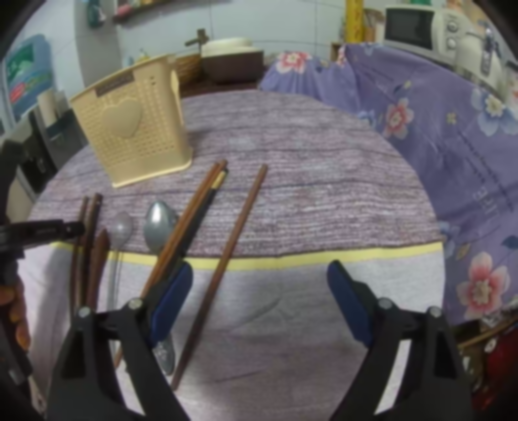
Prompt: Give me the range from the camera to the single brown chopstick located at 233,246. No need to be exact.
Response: 172 millimeters.

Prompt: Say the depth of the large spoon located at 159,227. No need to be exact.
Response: 172 millimeters.

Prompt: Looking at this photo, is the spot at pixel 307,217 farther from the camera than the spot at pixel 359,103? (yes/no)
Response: No.

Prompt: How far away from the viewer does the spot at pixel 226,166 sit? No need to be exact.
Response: 255 millimeters.

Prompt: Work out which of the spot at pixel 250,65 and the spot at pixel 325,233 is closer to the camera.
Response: The spot at pixel 325,233.

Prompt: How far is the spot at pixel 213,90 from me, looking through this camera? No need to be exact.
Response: 638 millimeters.

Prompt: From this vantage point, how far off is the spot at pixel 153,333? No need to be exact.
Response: 55 millimeters.

